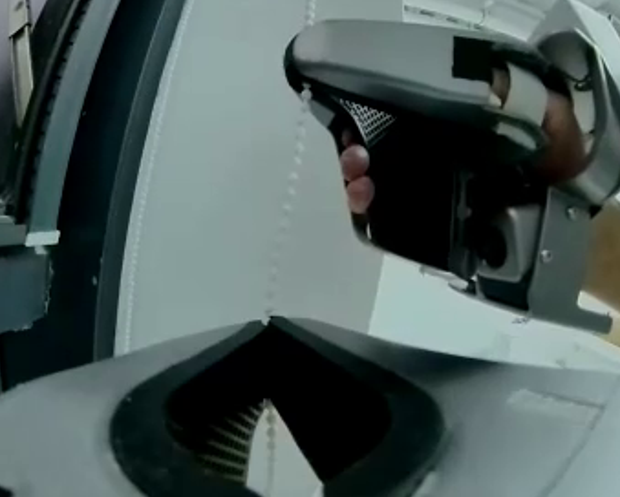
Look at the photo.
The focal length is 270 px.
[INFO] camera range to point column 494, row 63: 3.1 inches
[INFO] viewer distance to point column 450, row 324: 71.8 inches
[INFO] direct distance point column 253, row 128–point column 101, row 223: 5.9 inches
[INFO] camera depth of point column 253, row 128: 8.4 inches
